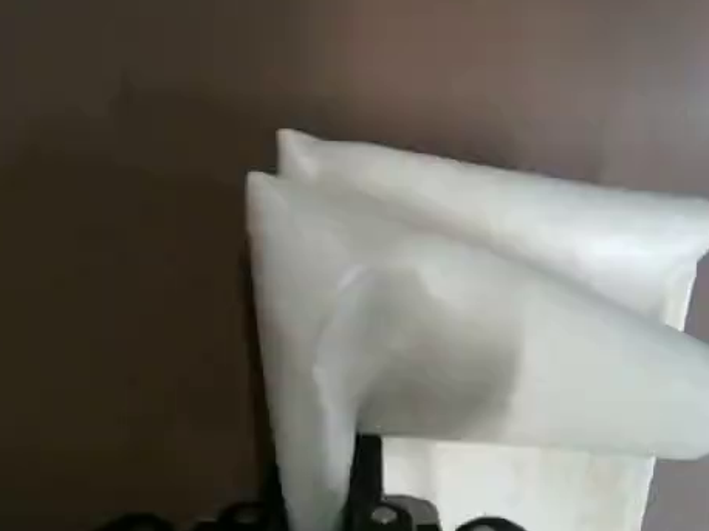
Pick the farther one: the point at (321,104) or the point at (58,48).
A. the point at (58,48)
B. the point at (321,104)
B

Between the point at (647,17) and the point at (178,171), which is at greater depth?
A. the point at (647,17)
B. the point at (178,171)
A

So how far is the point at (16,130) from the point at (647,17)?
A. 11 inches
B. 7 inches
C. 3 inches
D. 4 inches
A

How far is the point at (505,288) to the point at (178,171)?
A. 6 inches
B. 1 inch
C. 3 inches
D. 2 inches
C

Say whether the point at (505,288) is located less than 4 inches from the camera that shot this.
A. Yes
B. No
B

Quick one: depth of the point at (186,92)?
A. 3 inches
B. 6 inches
B

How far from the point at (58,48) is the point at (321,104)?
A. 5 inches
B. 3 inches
B

